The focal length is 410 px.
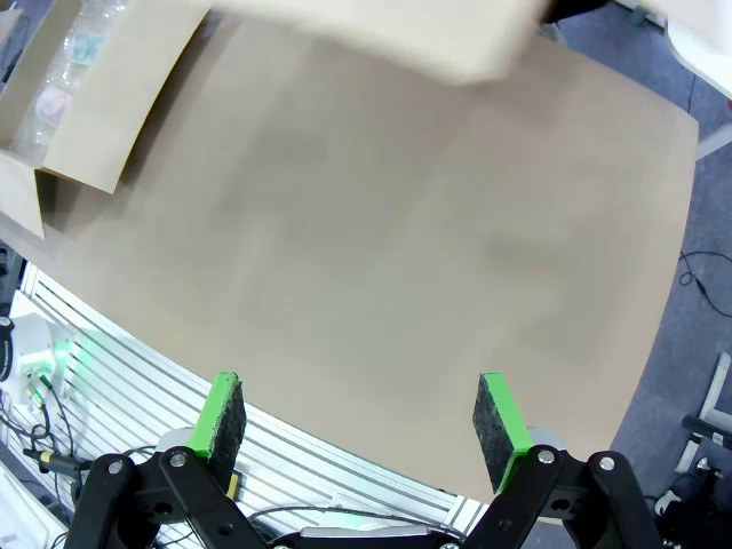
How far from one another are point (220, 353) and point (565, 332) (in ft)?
1.391

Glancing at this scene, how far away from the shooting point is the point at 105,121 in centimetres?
45.5

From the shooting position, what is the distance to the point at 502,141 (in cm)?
46.8

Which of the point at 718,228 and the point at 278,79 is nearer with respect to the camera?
the point at 278,79

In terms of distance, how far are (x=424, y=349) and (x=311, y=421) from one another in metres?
0.162

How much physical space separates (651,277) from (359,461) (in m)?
0.506

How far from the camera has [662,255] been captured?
0.435 metres

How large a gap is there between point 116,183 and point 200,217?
135 millimetres

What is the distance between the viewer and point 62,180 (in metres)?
0.551

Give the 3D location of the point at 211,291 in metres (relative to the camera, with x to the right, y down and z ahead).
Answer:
(-0.198, 0.012, 0.502)

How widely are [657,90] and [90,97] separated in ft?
6.064

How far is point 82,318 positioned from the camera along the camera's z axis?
2.274 ft

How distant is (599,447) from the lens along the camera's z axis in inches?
17.06

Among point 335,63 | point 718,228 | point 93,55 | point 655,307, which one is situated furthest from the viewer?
point 718,228

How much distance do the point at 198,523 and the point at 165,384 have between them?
68.3 cm

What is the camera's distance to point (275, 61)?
506 millimetres

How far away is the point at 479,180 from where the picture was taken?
469 millimetres

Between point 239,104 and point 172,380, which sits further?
point 172,380

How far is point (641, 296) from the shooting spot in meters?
0.436

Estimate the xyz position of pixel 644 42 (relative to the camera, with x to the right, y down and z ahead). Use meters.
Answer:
(1.199, -1.032, 1.281)

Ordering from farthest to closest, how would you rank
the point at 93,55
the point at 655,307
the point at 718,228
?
the point at 718,228, the point at 93,55, the point at 655,307

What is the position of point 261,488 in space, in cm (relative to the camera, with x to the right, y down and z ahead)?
(-18.1, 35.5, 63.5)
